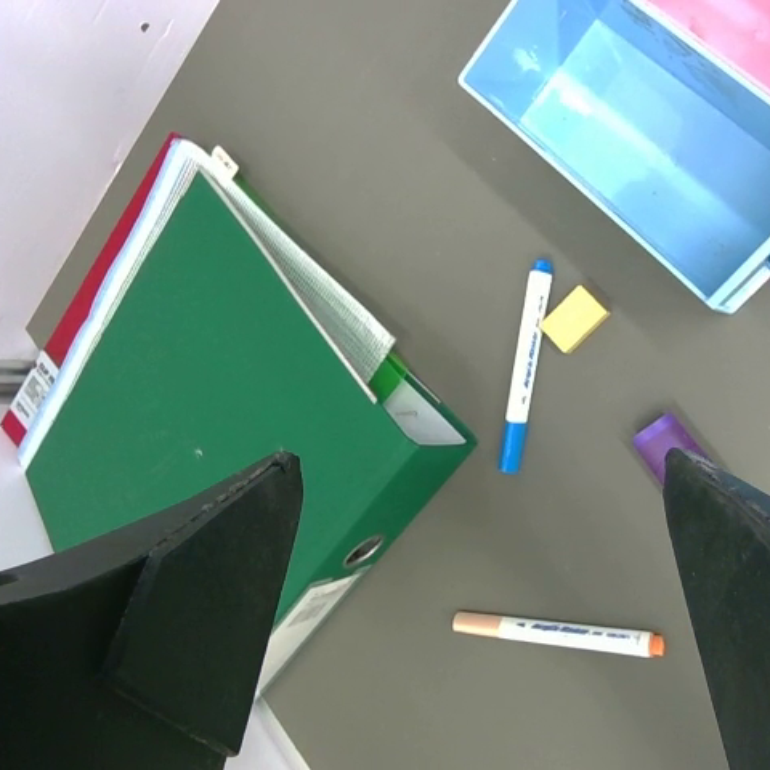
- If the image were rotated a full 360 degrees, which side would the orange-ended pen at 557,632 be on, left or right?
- Right
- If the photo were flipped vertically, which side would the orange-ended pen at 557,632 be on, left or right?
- Right
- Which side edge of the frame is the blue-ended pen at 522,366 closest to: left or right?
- Right
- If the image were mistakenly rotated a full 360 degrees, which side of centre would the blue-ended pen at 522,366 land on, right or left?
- Right
